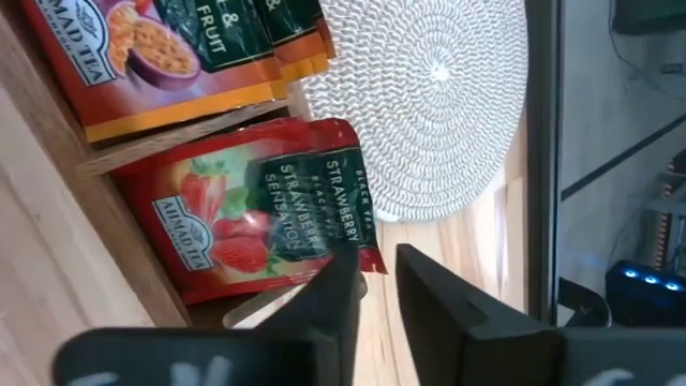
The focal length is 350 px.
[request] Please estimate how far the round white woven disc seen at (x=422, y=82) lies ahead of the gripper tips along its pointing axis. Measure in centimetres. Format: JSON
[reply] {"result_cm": 12.6}
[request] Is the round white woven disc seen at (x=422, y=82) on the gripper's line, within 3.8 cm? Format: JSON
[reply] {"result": false}
